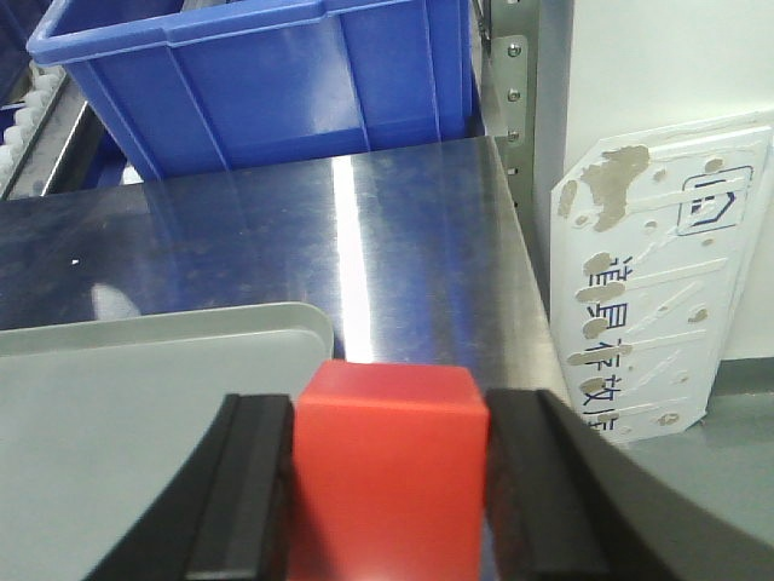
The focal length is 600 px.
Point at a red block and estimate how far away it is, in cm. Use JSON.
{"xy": [391, 436], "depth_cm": 10.0}
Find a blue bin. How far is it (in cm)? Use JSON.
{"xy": [246, 84], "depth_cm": 49.1}
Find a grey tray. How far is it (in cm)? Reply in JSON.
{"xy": [109, 404], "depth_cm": 36.0}
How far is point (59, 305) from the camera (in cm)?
45.0
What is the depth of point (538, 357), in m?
0.345
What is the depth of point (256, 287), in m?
0.428
